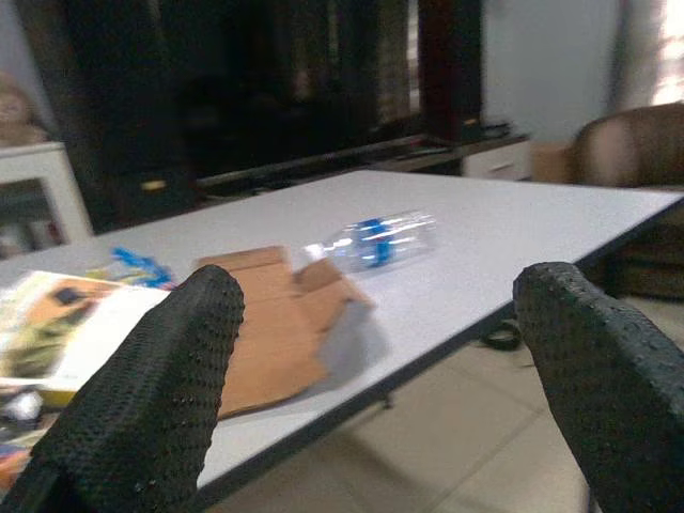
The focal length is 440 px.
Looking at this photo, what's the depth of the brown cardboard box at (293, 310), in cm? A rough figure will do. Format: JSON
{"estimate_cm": 41}

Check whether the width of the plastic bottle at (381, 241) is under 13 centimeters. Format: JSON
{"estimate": true}

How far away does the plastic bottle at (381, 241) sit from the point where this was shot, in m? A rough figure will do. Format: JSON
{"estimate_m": 0.48}

